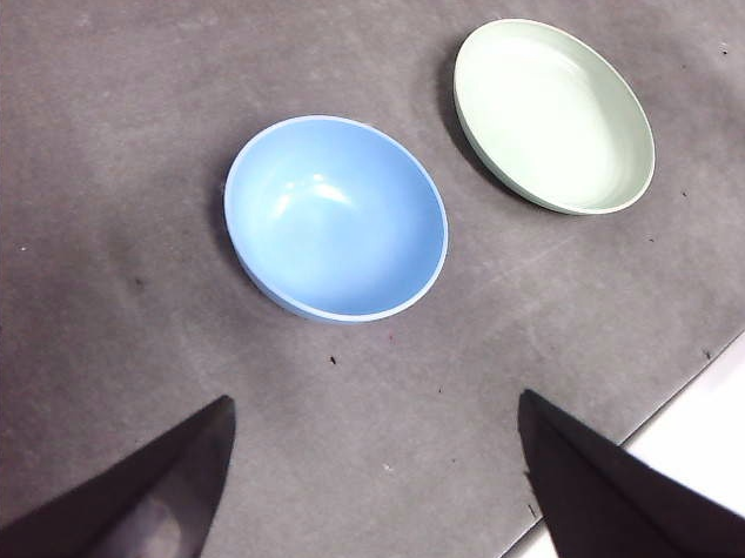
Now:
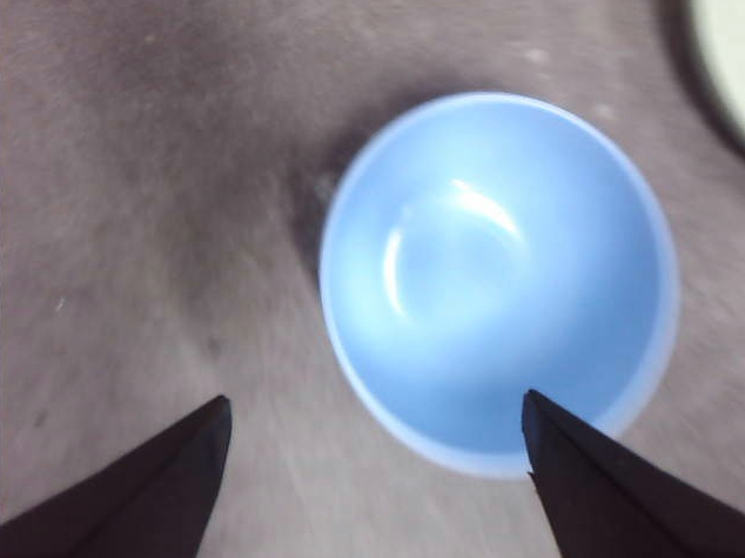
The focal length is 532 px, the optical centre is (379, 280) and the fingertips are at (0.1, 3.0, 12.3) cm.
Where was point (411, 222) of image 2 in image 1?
[287, 197]
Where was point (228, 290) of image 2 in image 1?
[152, 247]
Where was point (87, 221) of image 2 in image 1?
[51, 196]
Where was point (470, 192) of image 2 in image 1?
[326, 182]
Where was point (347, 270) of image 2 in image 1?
[242, 216]
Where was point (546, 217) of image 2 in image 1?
[374, 200]
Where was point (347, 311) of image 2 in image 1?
[245, 240]
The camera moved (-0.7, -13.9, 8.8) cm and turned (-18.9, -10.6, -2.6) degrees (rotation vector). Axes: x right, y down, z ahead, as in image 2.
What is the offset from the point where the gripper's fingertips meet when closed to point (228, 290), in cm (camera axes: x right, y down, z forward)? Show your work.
In image 1: (152, 247)
Lens distortion: small
Without the rotation = (152, 247) rotated by (18.9, 10.6, 2.6) degrees = (254, 59)
Shift in y = 59 - 290 = -231 px
Pixels from centre = 59 - 280 = -221 px
Depth = (focal length · move down - pixels from centre · move ahead) / shift = (532 · (-13.9) - (-221) · 8.8) / (-231) = (-7394.8 - (-1944.8)) / (-231) = -5450 / (-231) = 23.6 cm
Right of the camera = (x - centre x) · depth / focal length = (228 - 379) · 23.6 / 532 = -6.7 cm
Down from the camera = (y - centre y) · depth / focal length = (290 - 280) · 23.6 / 532 = 0.4 cm
From the fingertips = (right, down, depth) - fingertips = (-6.7, 0.4, 23.6) - (0.1, 3.0, 12.3) = (-6.8, -2.6, 11.3) cm
Between the fingers? no
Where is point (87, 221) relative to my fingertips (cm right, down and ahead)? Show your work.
In image 1: (51, 196)
Lens distortion: small
Without the rotation = (51, 196) rotated by (18.9, 10.6, 2.6) degrees = (155, 3)
Shift in y = 3 - 221 = -218 px
Pixels from centre = 3 - 280 = -277 px
Depth = (focal length · move down - pixels from centre · move ahead) / shift = (532 · (-13.9) - (-277) · 8.8) / (-218) = (-7394.8 - (-2437.6)) / (-218) = -4957.2 / (-218) = 22.7 cm
Right of the camera ≈ -12.3 cm
Down from the camera ≈ -2.5 cm
From the fingertips = (right, down, depth) - fingertips = (-12.3, -2.5, 22.7) - (0.1, 3.0, 12.3) = (-12.4, -5.5, 10.4) cm
Between the fingers? no
